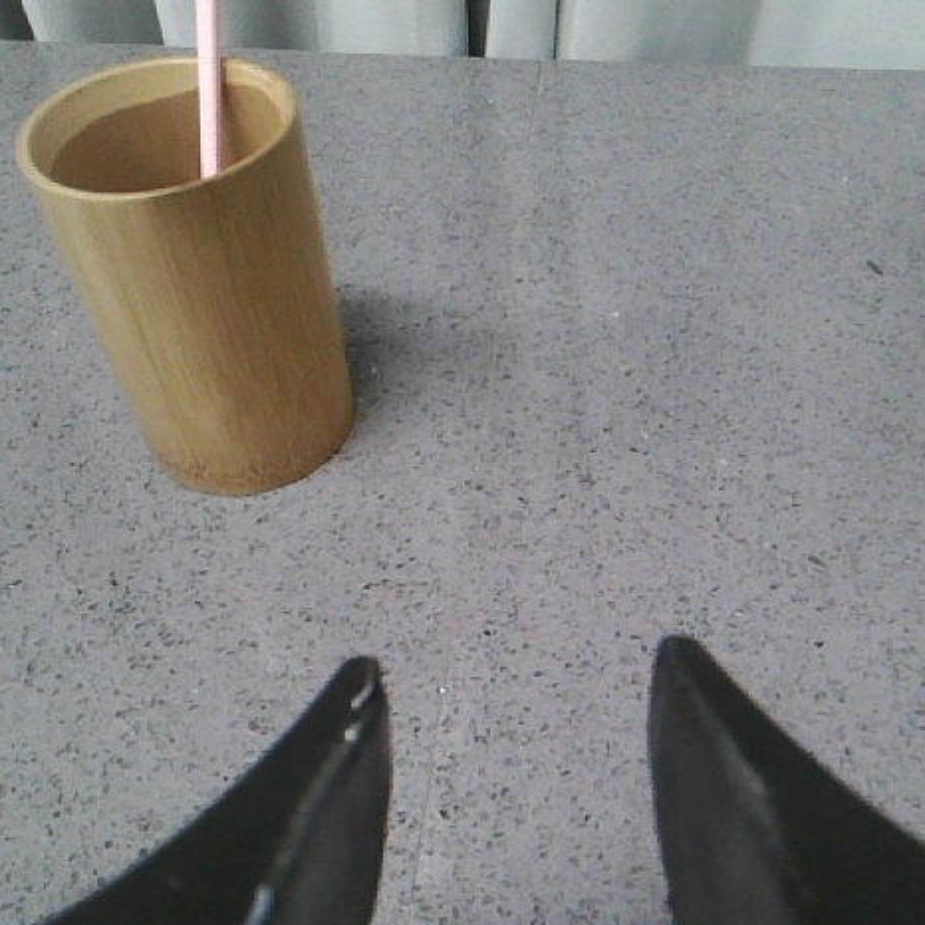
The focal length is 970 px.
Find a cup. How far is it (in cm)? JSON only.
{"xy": [203, 278], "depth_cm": 28.4}
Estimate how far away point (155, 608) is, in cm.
32.8
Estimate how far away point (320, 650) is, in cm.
31.6
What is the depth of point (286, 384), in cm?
32.8
